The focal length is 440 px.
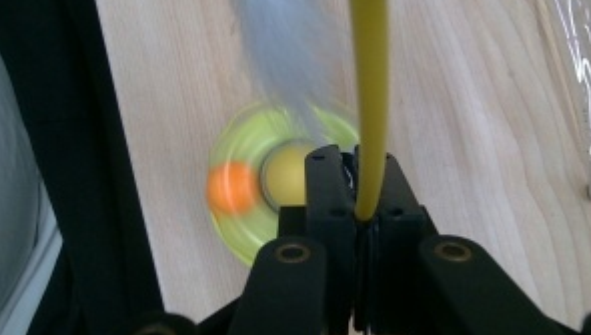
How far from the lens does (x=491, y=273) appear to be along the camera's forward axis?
0.067 metres

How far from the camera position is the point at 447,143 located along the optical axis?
10.21 inches

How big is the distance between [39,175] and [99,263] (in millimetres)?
69

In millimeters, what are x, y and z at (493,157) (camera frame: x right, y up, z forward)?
(121, 6, 261)

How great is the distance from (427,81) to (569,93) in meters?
0.094

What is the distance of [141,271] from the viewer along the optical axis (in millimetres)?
298

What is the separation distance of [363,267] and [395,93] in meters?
0.189

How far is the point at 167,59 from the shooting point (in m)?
0.249

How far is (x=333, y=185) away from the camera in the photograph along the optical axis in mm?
96

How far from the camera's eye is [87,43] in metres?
0.281

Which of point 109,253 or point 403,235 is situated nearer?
point 403,235

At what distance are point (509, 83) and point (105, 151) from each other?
262mm

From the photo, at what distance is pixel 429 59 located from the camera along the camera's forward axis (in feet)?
0.848

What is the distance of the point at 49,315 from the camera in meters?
0.308

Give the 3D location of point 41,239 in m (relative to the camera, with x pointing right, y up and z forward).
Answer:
(-0.169, -0.048, 0.297)

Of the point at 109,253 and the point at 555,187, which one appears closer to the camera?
the point at 555,187

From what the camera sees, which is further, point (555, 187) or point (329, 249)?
point (555, 187)

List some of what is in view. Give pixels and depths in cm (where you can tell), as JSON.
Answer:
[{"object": "thin yellow stem", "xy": [365, 39]}, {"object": "orange ball", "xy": [229, 187]}, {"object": "disc", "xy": [239, 211]}, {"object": "white feather", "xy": [275, 9], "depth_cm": 25.2}]
